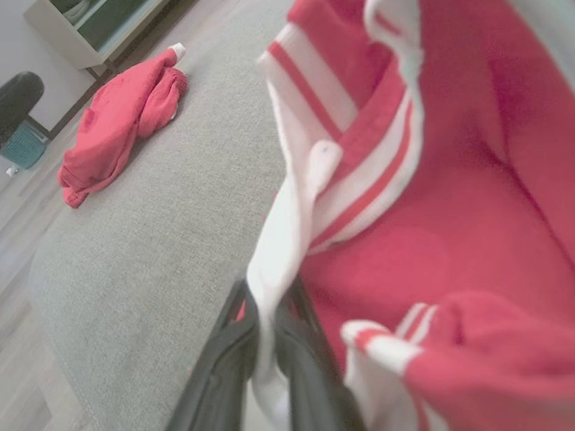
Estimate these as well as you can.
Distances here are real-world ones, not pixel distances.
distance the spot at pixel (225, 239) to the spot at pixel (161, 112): 0.20 m.
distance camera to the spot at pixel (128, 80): 0.38 m.
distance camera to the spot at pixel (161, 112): 0.35 m.
